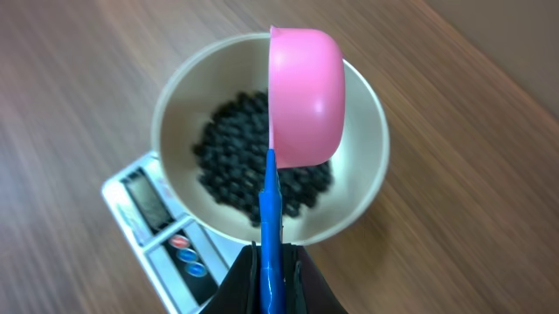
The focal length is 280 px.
1. What is the direct line distance between the scoop handle at (272, 287) and the scale at (185, 255)? Give it in cm. No need to be exact. Leave out the unit.
20
2. Work out how long the pink scoop at (306, 77) is. Give it in cm. No need to be exact. Leave out the unit.
7
3. Estimate depth: the pink scoop at (306, 77). Give it in cm. No need to be exact. Leave out the unit.
12
4. From the camera's point of view, which is nearer: the scoop handle at (272, 287) or the white bowl at (225, 70)?
scoop handle
